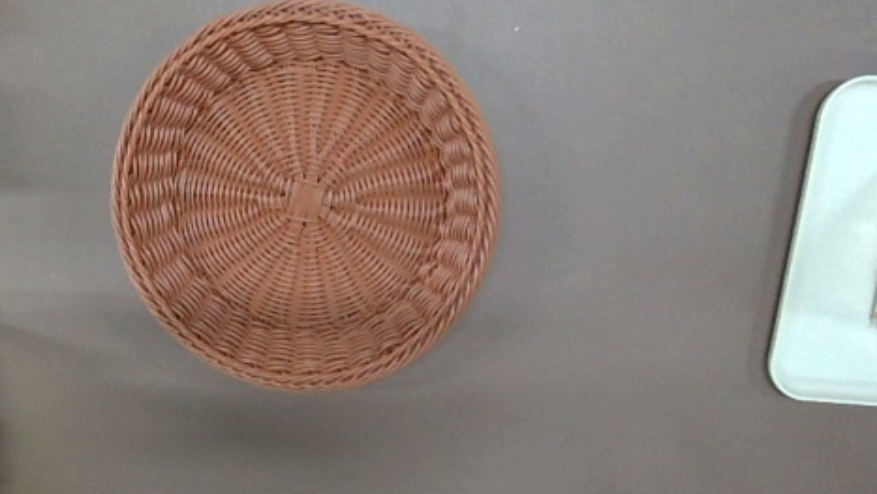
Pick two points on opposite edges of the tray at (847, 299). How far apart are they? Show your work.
Real size ≈ 26.8 cm
Opposite edges: (859, 77), (859, 402)
Size in pixels = 402 − 77 = 325 px
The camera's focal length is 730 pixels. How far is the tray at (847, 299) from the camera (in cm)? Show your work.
Distance = focal length × real size / size in pixels = 730 × 26.8 / 325 = 60.2 cm
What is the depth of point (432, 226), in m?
0.59
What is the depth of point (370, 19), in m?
0.52
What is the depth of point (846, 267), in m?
0.60
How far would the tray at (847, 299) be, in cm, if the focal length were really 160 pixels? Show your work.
Distance = focal length × real size / size in pixels = 160 × 26.8 / 325 = 13.2 cm
